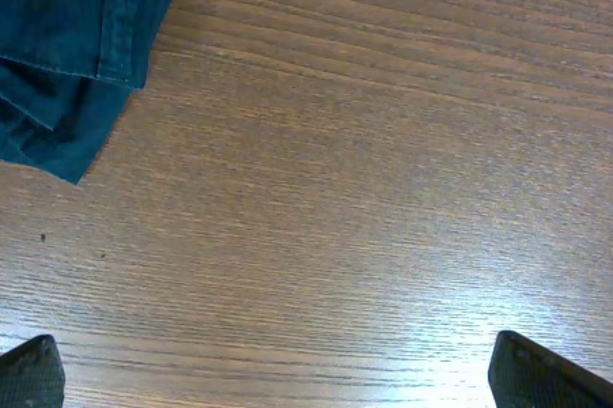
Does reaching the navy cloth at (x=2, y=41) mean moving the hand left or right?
left
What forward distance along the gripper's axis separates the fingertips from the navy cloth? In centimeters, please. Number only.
9.8
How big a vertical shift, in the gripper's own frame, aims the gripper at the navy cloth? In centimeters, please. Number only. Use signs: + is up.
5.4
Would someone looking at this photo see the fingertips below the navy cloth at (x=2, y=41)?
yes
